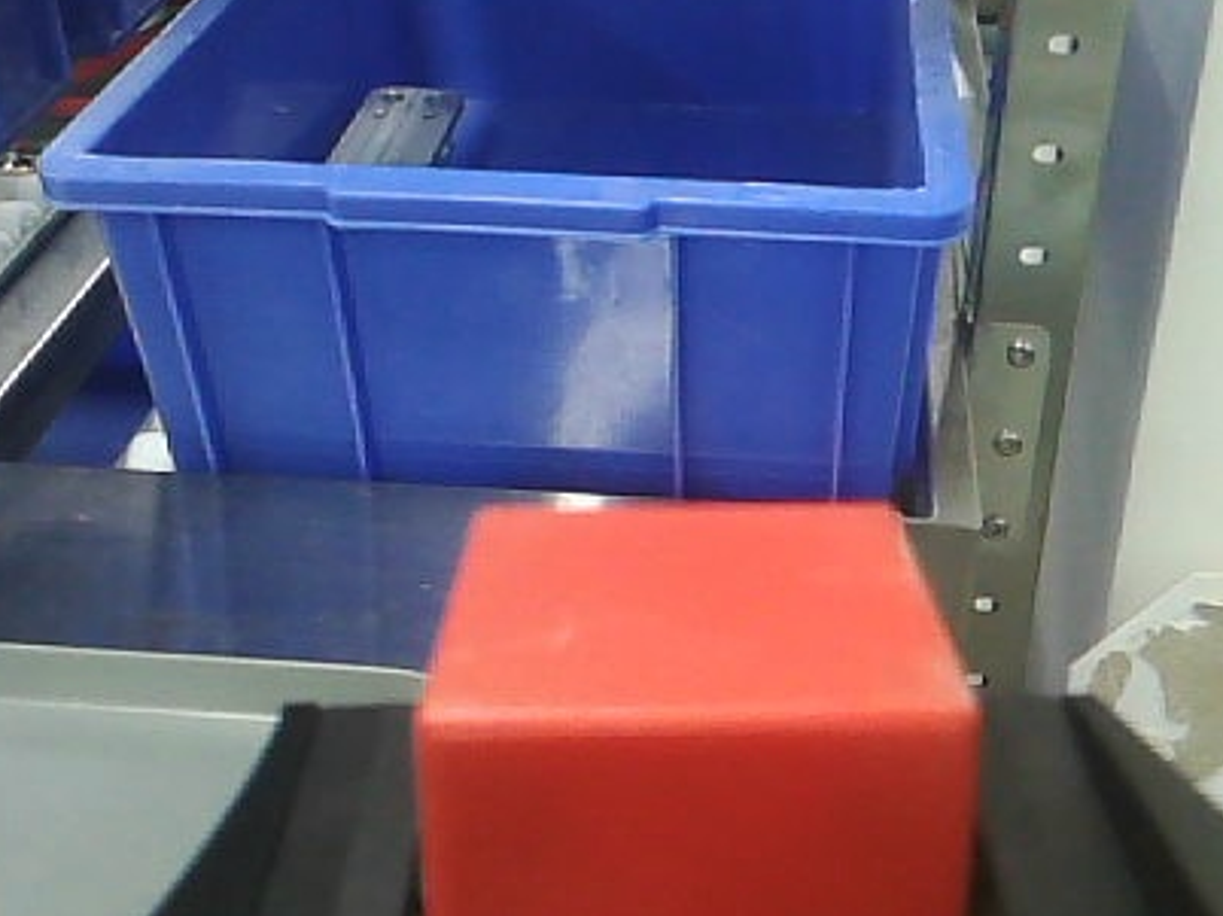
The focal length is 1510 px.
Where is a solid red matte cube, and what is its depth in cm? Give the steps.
Position in the image: (698, 719)
Edges: (424, 835), (972, 835)
Size in the image = 972 - 424 = 548 px
Real size ≈ 3.2 cm
Depth = focal length * real size / size in the image = 1510 * 3.2 / 548 = 8.8 cm
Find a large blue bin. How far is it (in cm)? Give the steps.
Position in the image: (658, 284)
Edges: (47, 155), (968, 177)
Size in the image = sqrt((968 - 47)^2 + (177 - 155)^2) = 921 px
Real size ≈ 34.7 cm
Depth = focal length * real size / size in the image = 1510 * 34.7 / 921 = 56.9 cm
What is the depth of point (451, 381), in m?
0.615
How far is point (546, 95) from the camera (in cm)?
102.2
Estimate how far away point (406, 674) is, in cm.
48.7
